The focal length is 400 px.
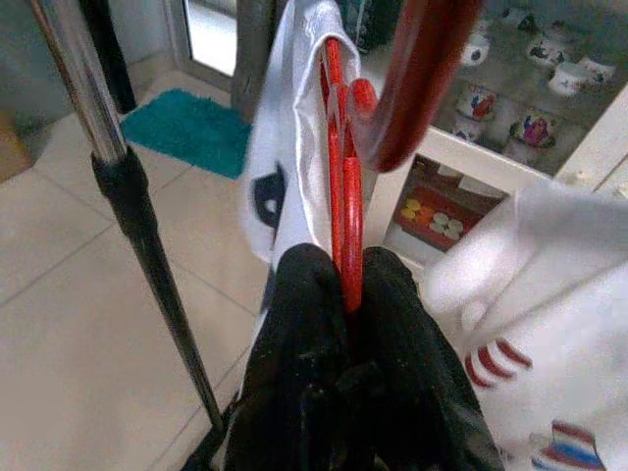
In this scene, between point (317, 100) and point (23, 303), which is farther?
point (23, 303)

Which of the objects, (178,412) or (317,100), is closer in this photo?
(317,100)

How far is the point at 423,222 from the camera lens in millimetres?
924

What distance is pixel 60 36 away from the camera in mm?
198

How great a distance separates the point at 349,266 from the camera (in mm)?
76

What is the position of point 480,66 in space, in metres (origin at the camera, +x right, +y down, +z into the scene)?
(0.273, -0.275, 0.652)

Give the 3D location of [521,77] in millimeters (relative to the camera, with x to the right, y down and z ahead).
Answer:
(332, -250, 634)

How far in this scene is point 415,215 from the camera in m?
0.925

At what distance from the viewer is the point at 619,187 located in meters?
0.597

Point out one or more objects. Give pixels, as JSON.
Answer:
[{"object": "red hanger", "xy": [341, 177]}]

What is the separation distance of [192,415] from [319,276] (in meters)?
0.856

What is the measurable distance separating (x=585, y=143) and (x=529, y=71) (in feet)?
0.476

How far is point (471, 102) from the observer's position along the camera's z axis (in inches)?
27.15

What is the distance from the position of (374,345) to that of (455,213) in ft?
2.770

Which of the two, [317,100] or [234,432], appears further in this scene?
[317,100]

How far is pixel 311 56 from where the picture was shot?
5.57 inches

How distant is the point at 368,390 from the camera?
0.061 m

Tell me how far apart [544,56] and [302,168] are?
24.64 inches
